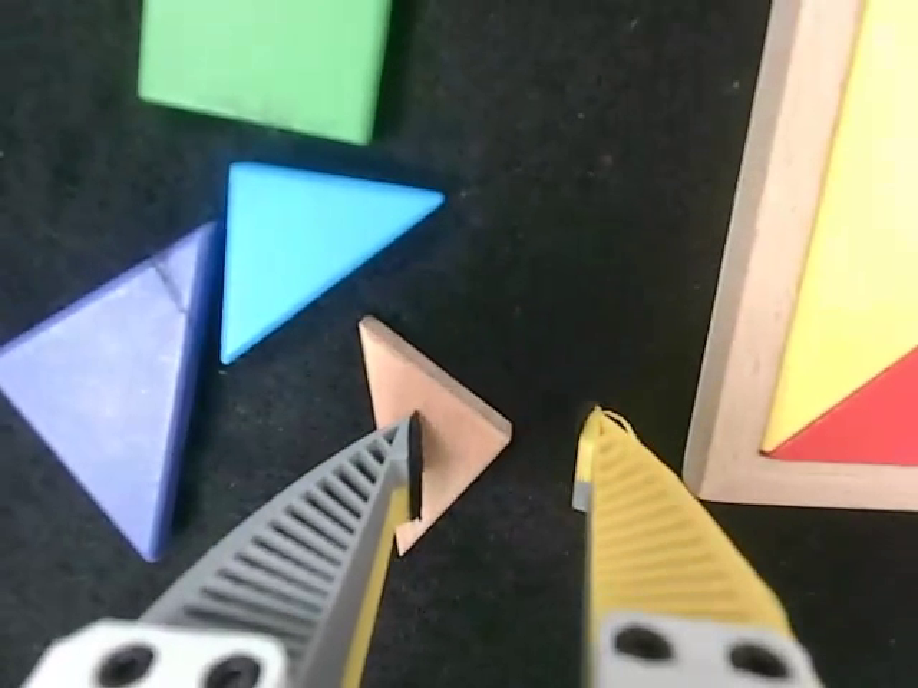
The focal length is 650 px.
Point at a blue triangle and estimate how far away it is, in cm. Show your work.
Position in the image: (303, 244)
Endpoints: (246, 163), (336, 283)
Size in the image = √((336 − 246)² + (283 − 163)²) = 150 px
Actual size ≈ 2.3 cm
Depth = focal length × actual size ÷ size in the image = 650 × 2.3 ÷ 150 = 10.0 cm
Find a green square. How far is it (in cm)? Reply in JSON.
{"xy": [264, 65], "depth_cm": 9.7}
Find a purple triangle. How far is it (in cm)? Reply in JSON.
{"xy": [109, 387], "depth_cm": 11.0}
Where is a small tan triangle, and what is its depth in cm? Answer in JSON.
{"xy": [431, 423], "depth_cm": 11.9}
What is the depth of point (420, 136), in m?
0.109
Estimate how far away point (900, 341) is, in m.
0.120
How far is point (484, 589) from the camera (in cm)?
13.5
